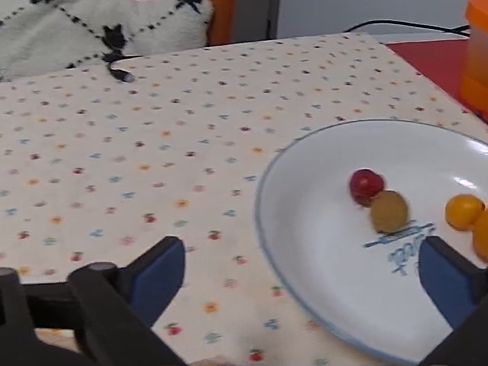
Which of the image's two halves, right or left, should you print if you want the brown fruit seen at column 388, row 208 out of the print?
left
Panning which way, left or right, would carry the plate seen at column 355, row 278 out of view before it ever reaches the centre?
left
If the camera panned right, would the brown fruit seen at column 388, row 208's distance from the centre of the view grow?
no
